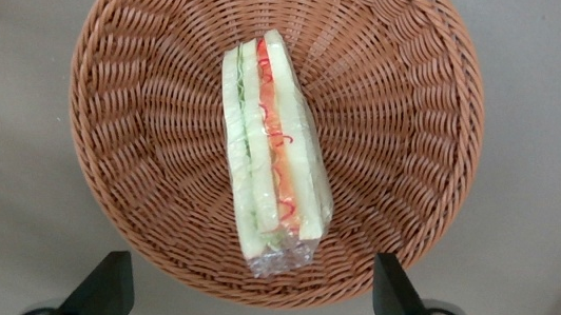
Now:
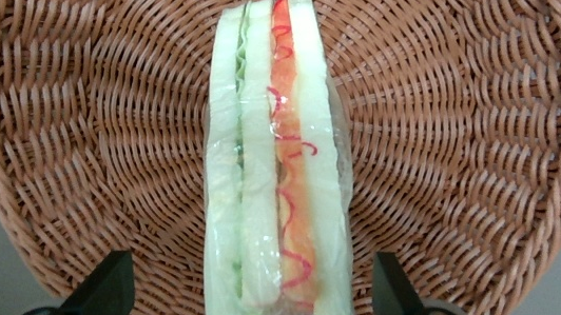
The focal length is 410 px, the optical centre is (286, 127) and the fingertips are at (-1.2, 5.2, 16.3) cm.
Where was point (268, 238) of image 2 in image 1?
[267, 194]
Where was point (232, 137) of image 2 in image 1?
[241, 139]
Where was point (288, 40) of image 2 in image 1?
[268, 69]
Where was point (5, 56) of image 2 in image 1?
[91, 106]
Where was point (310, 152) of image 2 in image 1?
[288, 141]
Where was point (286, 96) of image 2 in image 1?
[270, 108]
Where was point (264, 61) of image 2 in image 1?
[254, 86]
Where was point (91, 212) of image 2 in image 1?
[159, 200]
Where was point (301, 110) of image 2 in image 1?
[280, 115]
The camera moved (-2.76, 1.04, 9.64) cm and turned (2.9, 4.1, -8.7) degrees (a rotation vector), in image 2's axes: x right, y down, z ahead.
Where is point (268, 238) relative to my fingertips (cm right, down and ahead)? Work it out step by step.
Same point in image 1: (267, 194)
Lens distortion: small
With the camera's turn undone = (267, 194) rotated by (-2.9, -4.1, 8.7) degrees = (226, 210)
Shift in x = 226 - 268 = -42 px
Pixels from centre = 226 - 286 = -60 px
Depth = (focal length · move right - pixels from centre · move ahead) / shift = (410 · (-2.76) - (-60) · 9.64) / (-42) = (-1131.6 - (-578.4)) / (-42) = -553.2 / (-42) = 13.2 cm
Right of the camera = (x - centre x) · depth / focal length = (268 - 286) · 13.2 / 410 = -0.6 cm
Down from the camera = (y - centre y) · depth / focal length = (238 - 127) · 13.2 / 410 = 3.6 cm
From the fingertips = (right, down, depth) - fingertips = (-0.6, 3.6, 13.2) - (-1.2, 5.2, 16.3) = (0.6, -1.6, -3.1) cm
Would closing now pinch that exact spot? no
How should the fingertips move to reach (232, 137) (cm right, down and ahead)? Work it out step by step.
Same point in image 1: (241, 139)
Lens distortion: small
With the camera's turn undone = (241, 139) rotated by (-2.9, -4.1, 8.7) degrees = (208, 151)
Shift in x = 208 - 232 = -24 px
Pixels from centre = 208 - 286 = -78 px
Depth = (focal length · move right - pixels from centre · move ahead) / shift = (410 · (-2.76) - (-78) · 9.64) / (-24) = (-1131.6 - (-751.92)) / (-24) = -379.68 / (-24) = 15.8 cm
Right of the camera = (x - centre x) · depth / focal length = (232 - 286) · 15.8 / 410 = -2.1 cm
Down from the camera = (y - centre y) · depth / focal length = (137 - 127) · 15.8 / 410 = 0.4 cm
From the fingertips = (right, down, depth) - fingertips = (-2.1, 0.4, 15.8) - (-1.2, 5.2, 16.3) = (-0.9, -4.8, -0.5) cm
Would closing now pinch that exact spot? no
